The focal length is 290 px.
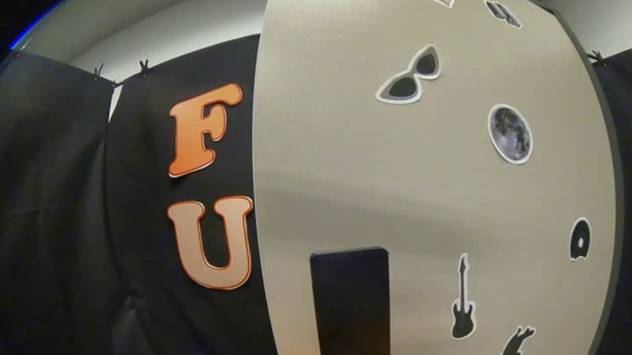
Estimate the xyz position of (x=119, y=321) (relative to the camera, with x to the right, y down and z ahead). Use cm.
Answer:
(-71.7, 49.6, 71.3)

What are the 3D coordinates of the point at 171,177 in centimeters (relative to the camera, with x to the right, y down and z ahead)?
(-44.5, -2.6, 82.5)

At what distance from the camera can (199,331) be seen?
0.746 metres

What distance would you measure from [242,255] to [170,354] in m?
0.563

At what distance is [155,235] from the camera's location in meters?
0.815

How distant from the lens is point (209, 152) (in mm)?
806

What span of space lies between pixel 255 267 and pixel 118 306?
580 mm

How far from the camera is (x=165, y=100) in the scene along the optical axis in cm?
88.3

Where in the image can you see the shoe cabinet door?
(403,204)

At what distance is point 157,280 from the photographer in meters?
0.800

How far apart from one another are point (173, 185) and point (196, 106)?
0.284 metres

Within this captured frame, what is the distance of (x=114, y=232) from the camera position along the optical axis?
83.8cm

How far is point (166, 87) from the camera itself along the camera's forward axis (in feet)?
2.929

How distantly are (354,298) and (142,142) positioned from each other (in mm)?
1004

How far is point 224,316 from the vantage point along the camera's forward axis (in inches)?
28.91
